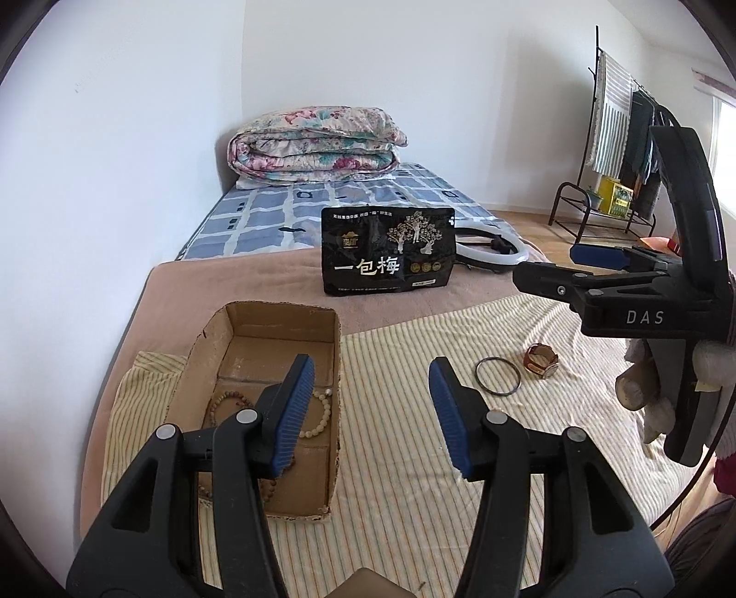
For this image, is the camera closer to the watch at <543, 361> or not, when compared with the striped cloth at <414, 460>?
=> No
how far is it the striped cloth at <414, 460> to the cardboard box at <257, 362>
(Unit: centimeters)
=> 23.2cm
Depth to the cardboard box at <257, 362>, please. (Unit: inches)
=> 13.7in
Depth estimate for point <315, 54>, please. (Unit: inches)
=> 43.7in
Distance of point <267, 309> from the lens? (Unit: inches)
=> 14.4in
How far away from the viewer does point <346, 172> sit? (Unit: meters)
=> 1.128m
